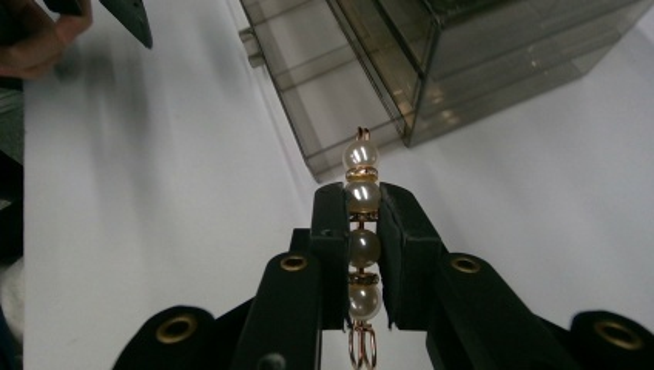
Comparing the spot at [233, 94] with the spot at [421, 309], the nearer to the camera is the spot at [421, 309].
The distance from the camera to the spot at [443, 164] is 0.221m.
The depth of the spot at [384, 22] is 0.185m.
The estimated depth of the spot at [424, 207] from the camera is 0.212m.
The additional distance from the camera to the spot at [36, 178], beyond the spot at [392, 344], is 0.066m.
